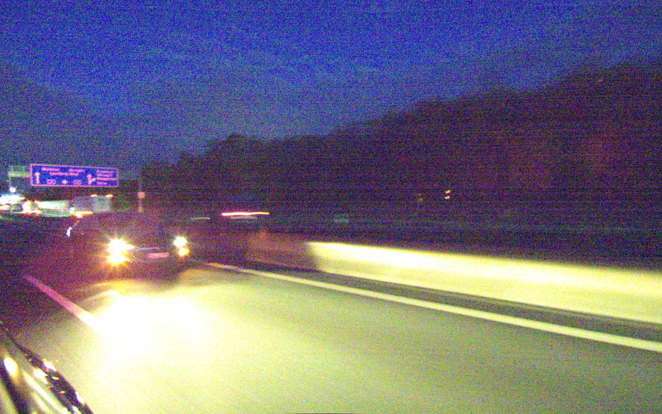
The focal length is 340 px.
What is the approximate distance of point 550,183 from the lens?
25.0m

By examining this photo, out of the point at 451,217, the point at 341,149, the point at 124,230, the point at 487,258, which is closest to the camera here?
the point at 487,258

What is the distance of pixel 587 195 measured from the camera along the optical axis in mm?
23833

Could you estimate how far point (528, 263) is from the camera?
562 cm

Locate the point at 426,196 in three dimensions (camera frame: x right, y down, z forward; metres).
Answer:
(9.49, -0.86, 32.44)

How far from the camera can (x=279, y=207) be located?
2421 centimetres

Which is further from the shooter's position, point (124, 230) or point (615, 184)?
point (615, 184)

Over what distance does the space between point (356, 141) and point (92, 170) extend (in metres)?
53.7

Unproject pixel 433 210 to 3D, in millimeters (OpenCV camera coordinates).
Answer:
(9479, 390, 30364)

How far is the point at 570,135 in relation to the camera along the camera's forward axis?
23.3 m

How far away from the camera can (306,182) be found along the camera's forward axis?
4007 cm

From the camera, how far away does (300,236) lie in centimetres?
907

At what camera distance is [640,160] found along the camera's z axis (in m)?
21.7

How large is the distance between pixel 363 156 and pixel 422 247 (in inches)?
1455

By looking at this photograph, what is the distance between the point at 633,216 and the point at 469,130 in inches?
519

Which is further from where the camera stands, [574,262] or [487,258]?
[487,258]

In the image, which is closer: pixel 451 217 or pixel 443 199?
pixel 451 217

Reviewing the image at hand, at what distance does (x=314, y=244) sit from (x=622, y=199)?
24111 mm

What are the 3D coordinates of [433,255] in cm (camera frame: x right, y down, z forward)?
(209, 93, 667)

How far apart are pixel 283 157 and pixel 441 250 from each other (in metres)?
37.7

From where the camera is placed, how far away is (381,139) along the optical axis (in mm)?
39188

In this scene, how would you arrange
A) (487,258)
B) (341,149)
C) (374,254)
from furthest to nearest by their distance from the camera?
(341,149) > (374,254) > (487,258)

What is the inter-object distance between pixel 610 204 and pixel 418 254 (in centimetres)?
2302
